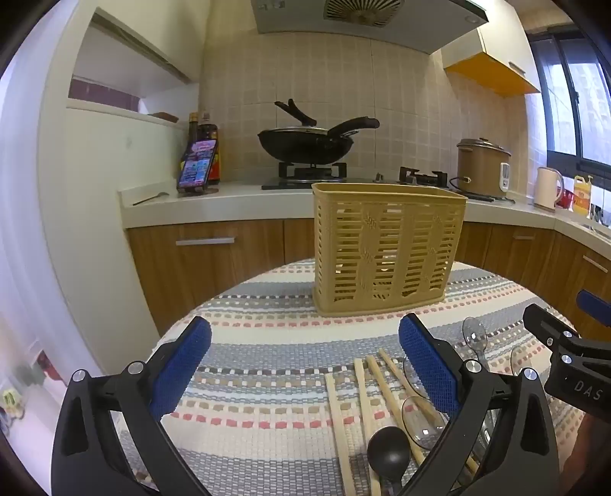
<question>Give the depth of pixel (171, 366) relative to the camera. Answer in millimeters.</question>
<answer>68 mm</answer>
<question>From the camera, how far is the chopsticks near (363, 401)? Answer in millimeters.</question>
<answer>158 mm</answer>
<question>What depth would a depth sensor at the camera report for pixel (425, 139)? Answer in millimeters.</question>
<answer>954 mm</answer>
<question>Estimate the true distance between the chopsticks near (363, 401) and pixel (171, 366). Answer in millimeters.</question>
<answer>153 mm</answer>
